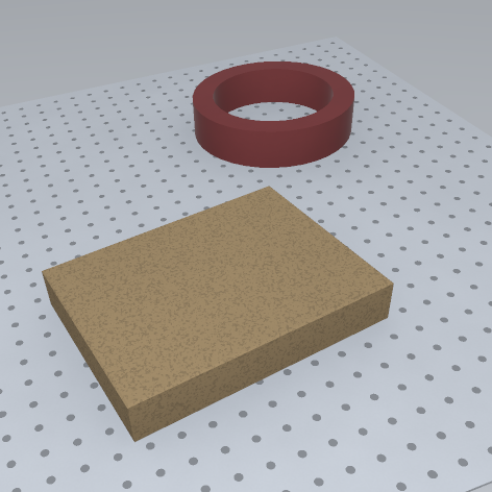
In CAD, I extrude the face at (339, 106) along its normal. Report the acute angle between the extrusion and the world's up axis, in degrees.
1 degree.
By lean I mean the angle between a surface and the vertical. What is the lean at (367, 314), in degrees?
0 degrees.
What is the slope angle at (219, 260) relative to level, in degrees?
0 degrees.
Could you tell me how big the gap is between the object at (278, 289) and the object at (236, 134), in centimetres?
5 cm.
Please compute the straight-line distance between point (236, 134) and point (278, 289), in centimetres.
14 cm.
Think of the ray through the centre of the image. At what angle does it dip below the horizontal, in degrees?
37 degrees.
